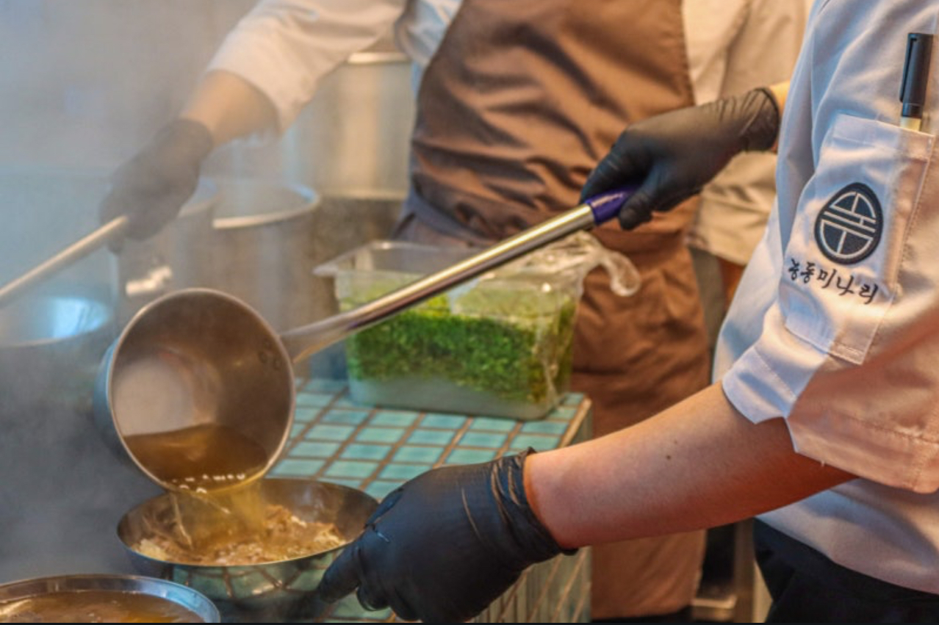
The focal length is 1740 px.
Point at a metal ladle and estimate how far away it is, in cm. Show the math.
Position in the image: (256, 362)
Endpoints: (98, 422), (628, 193)
Size in pixels = sqrt((628 - 98)**2 + (422 - 193)**2) = 577 px
Physical size ~ 47.6 cm
Distance = focal length * physical size / size in pixels = 1740 * 47.6 / 577 = 143.5 cm
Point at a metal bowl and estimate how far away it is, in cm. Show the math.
Position in the image: (267, 577)
Endpoints: (138, 570), (358, 534)
Size in pixels = sqrt((358 - 138)**2 + (570 - 534)**2) = 223 px
Physical size ~ 15.7 cm
Distance = focal length * physical size / size in pixels = 1740 * 15.7 / 223 = 122.5 cm
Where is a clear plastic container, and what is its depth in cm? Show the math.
Position in the image: (463, 332)
Endpoints: (340, 307), (571, 338)
Size in pixels = sqrt((571 - 340)**2 + (338 - 307)**2) = 233 px
Physical size ~ 21.9 cm
Distance = focal length * physical size / size in pixels = 1740 * 21.9 / 233 = 163.5 cm
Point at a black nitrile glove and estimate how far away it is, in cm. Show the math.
Position in the image: (444, 543)
Endpoints: (322, 598), (529, 507)
Size in pixels = sqrt((529 - 322)**2 + (598 - 507)**2) = 226 px
Physical size ~ 15.4 cm
Distance = focal length * physical size / size in pixels = 1740 * 15.4 / 226 = 118.6 cm
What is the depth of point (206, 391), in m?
1.456
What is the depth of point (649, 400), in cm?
192.1
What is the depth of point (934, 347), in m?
1.093
